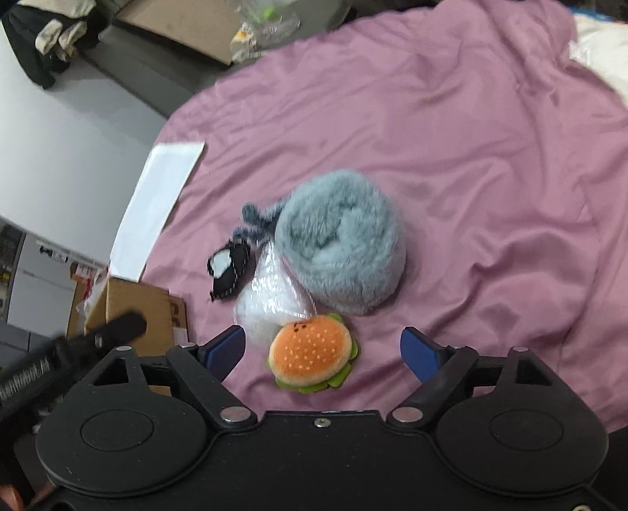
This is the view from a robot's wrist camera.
**Question:** between the spot at pixel x=114, y=103 and the spot at pixel x=335, y=24 which is further from camera
A) the spot at pixel x=335, y=24 B) the spot at pixel x=114, y=103
**Answer:** B

**Question:** Find the distance between the spot at pixel x=179, y=313 and the camera.
A) 58 cm B) 29 cm
**Answer:** B

**Question:** Tell me how far into the scene the spot at pixel x=490, y=67 sits, measured from the camera.
A) 21 cm B) 10 cm
**Answer:** A

**Question:** How far apart are the spot at pixel x=523, y=200 and the spot at pixel x=179, y=313 in real space, point to point?
A) 18 cm B) 33 cm
**Answer:** B

**Question:** The spot at pixel x=442, y=76 vs the spot at pixel x=199, y=214: is the first one nearer the camera?
A) Yes B) No
**Answer:** A

